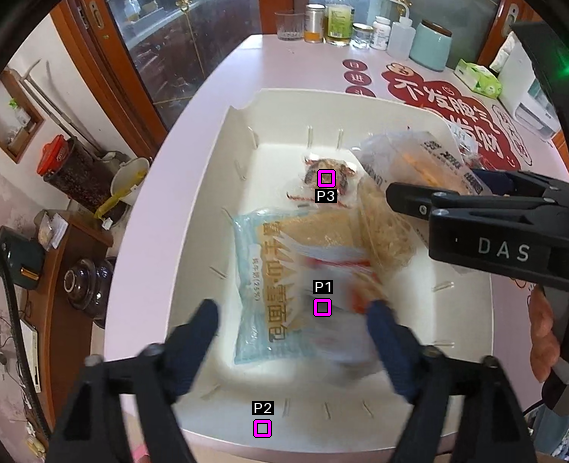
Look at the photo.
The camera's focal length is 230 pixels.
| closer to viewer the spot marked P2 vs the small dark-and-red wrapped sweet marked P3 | spot marked P2 |
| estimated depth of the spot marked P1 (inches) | 7 |
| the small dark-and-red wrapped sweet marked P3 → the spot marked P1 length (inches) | 5 |
